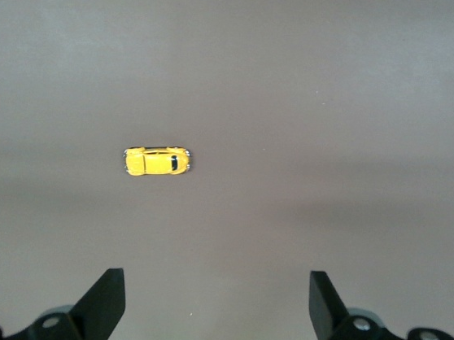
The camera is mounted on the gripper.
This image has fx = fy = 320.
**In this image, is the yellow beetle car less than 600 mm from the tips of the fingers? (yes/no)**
yes

